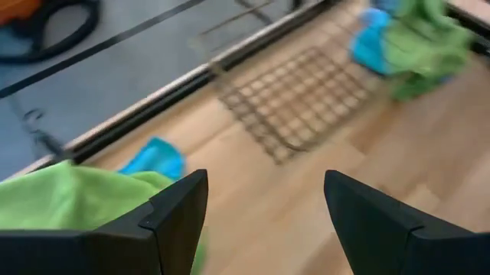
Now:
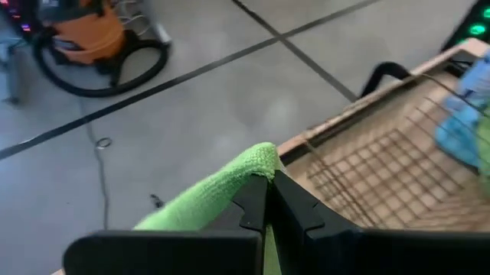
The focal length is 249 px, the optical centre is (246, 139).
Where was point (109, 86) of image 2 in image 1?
[31, 52]
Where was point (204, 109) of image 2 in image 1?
[146, 69]
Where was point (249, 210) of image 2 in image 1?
on the gripper
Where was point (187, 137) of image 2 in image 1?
[131, 99]
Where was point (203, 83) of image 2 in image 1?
[143, 41]
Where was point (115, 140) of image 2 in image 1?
[46, 111]
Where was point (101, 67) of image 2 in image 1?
[17, 31]
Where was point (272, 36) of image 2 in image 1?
out of view
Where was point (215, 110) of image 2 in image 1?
[159, 69]
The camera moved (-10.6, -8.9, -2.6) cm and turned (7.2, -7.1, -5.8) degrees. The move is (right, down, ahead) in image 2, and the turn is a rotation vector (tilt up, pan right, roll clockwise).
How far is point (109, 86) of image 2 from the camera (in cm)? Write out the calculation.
Same point in image 1: (31, 52)
Lens distortion: small
Without the rotation = (31, 52) rotated by (-7.2, 7.1, 5.8) degrees = (93, 75)
Parallax in x = 93 − 109 = -16 px
Pixels from centre = 93 − 246 = -153 px
Depth = (focal length × move right − pixels from centre × move ahead) / parallax = (249 × (-10.6) − (-153) × (-2.6)) / (-16) = (-2639.4 − 397.8) / (-16) = -3037.2 / (-16) = 189.8 cm
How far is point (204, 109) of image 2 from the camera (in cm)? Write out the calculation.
Same point in image 1: (146, 69)
Lens distortion: small
Without the rotation = (146, 69) rotated by (-7.2, 7.1, 5.8) degrees = (188, 96)
Parallax in x = 188 − 204 = -16 px
Pixels from centre = 188 − 246 = -58 px
Depth = (focal length × move right − pixels from centre × move ahead) / parallax = (249 × (-10.6) − (-58) × (-2.6)) / (-16) = (-2639.4 − 150.8) / (-16) = -2790.2 / (-16) = 174.4 cm
